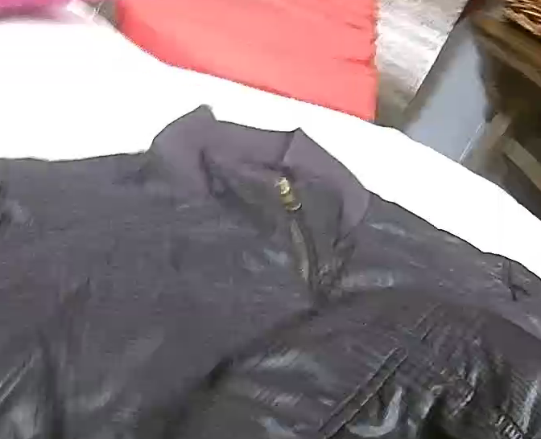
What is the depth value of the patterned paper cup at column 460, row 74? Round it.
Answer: I can't tell, because I don't see any patterned paper cup.
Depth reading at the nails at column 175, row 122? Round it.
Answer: I don't see any nails in this image.
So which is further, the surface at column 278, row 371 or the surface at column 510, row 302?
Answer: The surface at column 510, row 302.
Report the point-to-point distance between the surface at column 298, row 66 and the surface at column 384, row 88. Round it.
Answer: About 0.36 m.
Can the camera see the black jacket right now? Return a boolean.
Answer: True
